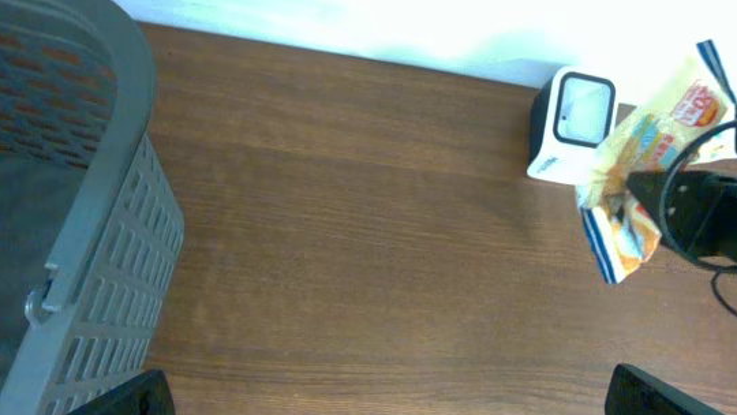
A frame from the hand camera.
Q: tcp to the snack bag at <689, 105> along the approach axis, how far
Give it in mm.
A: 331mm from the fingertips.
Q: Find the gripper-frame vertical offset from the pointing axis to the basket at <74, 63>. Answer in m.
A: Move the gripper 0.046m up.
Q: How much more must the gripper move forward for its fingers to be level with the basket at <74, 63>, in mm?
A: About 251mm along the axis.
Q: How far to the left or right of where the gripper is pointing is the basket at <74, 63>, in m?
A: Should be 0.220m to the left.
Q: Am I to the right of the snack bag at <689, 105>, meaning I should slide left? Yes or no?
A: No.
